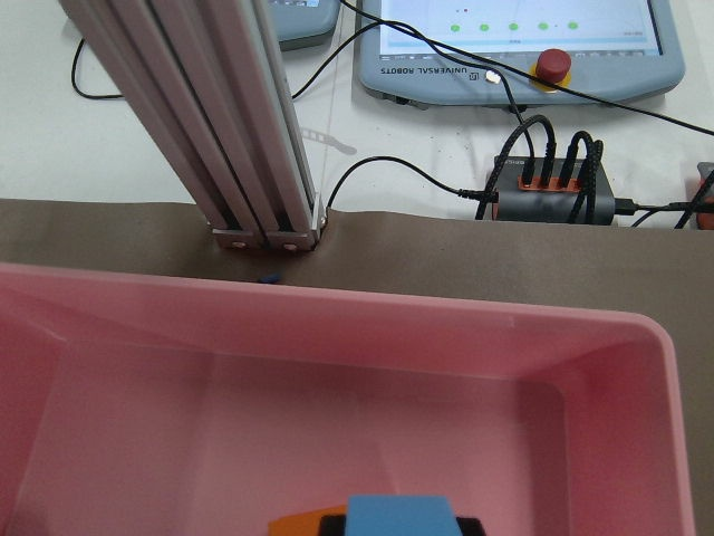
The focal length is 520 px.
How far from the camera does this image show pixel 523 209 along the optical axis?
0.427 meters

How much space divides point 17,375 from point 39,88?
398mm

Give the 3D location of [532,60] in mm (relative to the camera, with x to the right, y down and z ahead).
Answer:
(162, -191, 480)

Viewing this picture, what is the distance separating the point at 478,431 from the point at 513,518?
4.6cm

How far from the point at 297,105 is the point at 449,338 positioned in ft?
1.158

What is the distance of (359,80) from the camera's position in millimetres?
526

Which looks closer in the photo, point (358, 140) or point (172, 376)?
point (172, 376)

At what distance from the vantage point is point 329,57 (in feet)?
1.735

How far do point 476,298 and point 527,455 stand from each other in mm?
93

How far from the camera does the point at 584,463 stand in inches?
10.35

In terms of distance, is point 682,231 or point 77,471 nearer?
point 77,471

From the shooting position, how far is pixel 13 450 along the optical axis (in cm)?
28.4

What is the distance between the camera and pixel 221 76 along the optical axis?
199mm

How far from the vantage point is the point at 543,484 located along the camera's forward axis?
275 millimetres

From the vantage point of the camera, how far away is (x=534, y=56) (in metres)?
0.483

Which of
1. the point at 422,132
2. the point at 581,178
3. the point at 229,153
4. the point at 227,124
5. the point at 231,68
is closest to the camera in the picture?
the point at 231,68

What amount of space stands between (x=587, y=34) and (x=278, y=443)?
46.4 cm

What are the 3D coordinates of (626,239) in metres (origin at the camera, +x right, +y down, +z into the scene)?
(0.171, -0.017, 0.328)

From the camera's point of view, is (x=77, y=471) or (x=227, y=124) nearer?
(x=227, y=124)

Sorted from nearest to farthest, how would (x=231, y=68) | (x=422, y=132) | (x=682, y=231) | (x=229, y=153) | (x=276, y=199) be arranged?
(x=231, y=68)
(x=229, y=153)
(x=276, y=199)
(x=682, y=231)
(x=422, y=132)

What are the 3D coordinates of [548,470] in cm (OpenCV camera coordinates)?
(10.2, 11.0, 27.8)

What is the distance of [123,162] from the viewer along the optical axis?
507 mm

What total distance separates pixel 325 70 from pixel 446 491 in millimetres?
423
